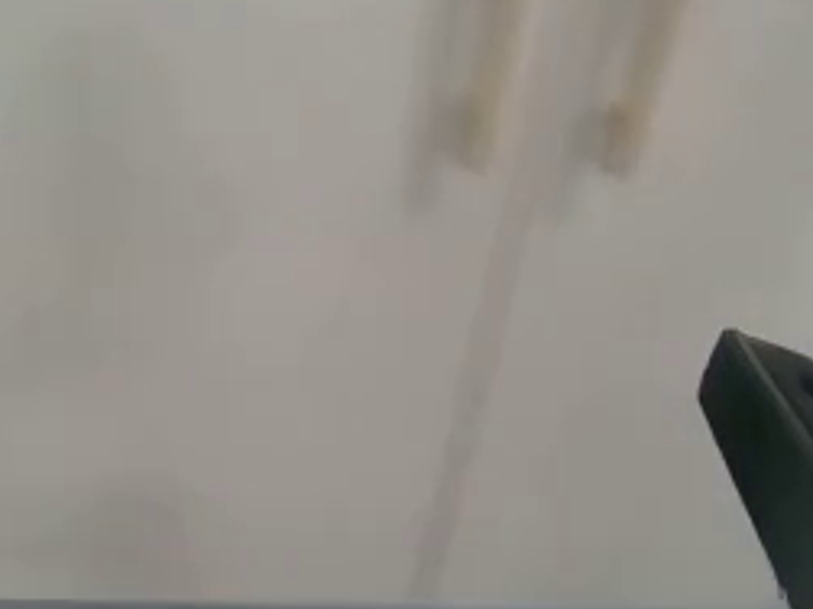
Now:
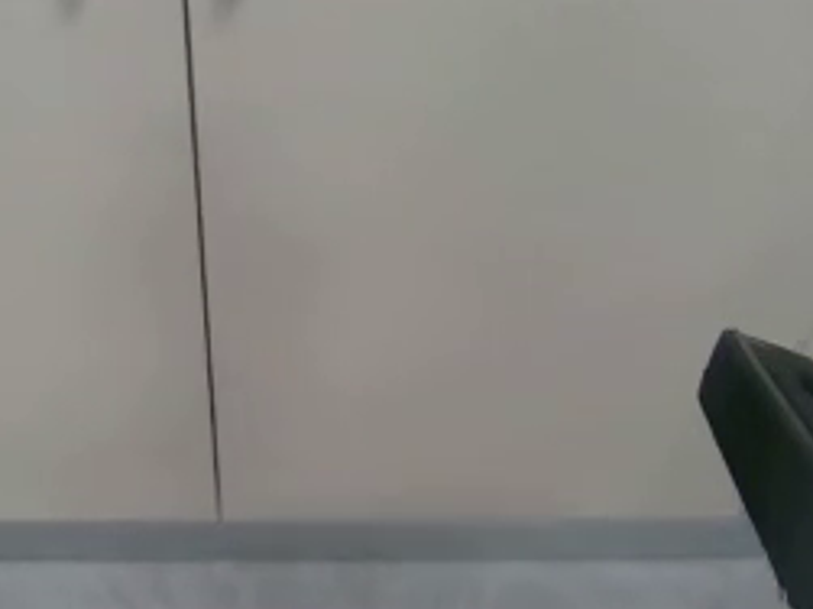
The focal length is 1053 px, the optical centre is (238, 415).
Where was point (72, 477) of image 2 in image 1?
[300, 575]
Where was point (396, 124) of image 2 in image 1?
[680, 315]
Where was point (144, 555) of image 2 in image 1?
out of view
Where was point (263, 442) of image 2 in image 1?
[481, 551]
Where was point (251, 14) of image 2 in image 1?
[587, 228]
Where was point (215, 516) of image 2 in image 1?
[417, 608]
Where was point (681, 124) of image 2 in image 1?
out of view
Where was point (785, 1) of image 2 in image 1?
out of view
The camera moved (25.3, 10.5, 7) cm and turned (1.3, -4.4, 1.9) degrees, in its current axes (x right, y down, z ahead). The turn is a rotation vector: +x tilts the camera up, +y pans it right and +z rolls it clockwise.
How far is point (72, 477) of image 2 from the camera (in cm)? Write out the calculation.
Match in image 1: (300, 575)
Lens distortion: small
Without the rotation = (300, 575) rotated by (-1.3, 4.4, -1.9) degrees = (388, 597)
Parallax in x = 388 - 72 = 316 px
Pixels from centre = 388 - 238 = 150 px
Depth = (focal length · move right - pixels from centre · move ahead) / parallax = (1053 · 25.3 - 150 · 7) / 316 = (26640.9 - 1050) / 316 = 25590.9 / 316 = 81.0 cm
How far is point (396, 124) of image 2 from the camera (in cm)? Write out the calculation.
Match in image 1: (680, 315)
Lens distortion: small
Without the rotation = (680, 315) rotated by (-1.3, 4.4, -1.9) degrees = (774, 319)
Parallax in x = 774 - 396 = 378 px
Pixels from centre = 774 - 238 = 536 px
Depth = (focal length · move right - pixels from centre · move ahead) / parallax = (1053 · 25.3 - 536 · 7) / 378 = (26640.9 - 3752) / 378 = 22888.9 / 378 = 60.6 cm
